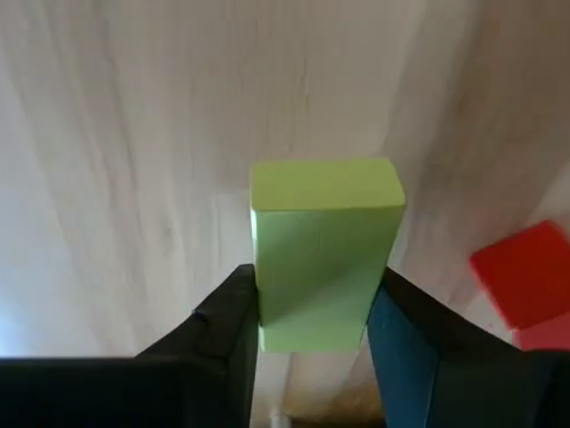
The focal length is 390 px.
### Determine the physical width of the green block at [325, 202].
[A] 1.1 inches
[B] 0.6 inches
A

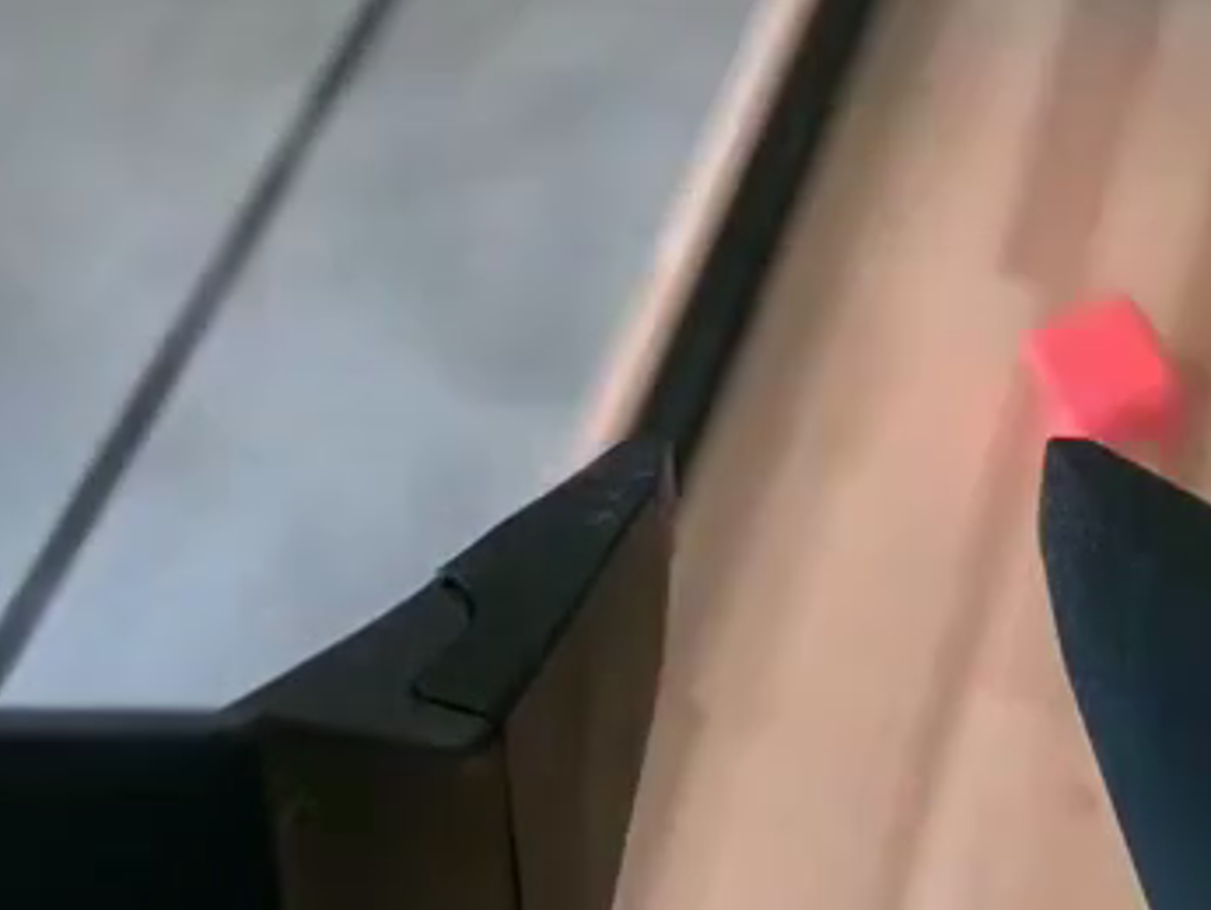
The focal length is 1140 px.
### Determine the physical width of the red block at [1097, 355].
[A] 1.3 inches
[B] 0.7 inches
A

